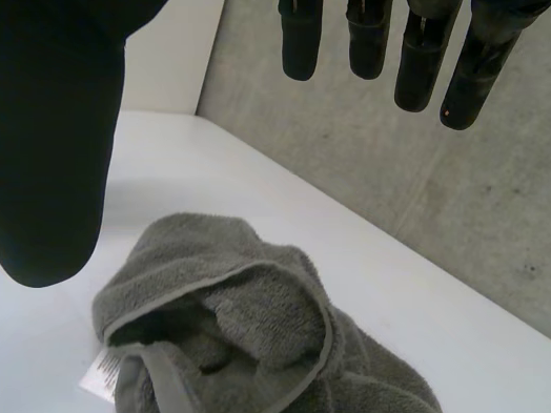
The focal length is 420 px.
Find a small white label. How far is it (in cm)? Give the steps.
Pixel: (98, 381)
Endpoints: (95, 394), (117, 354)
Size in pixels = sqrt((117 - 95)^2 + (394 - 354)^2) = 46 px
Actual size: about 3.2 cm
Distance from the camera = focal length * actual size / size in pixels = 420 * 3.2 / 46 = 29.2 cm
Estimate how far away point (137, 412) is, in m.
0.27
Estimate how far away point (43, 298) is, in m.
0.34
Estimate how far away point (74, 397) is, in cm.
27.5
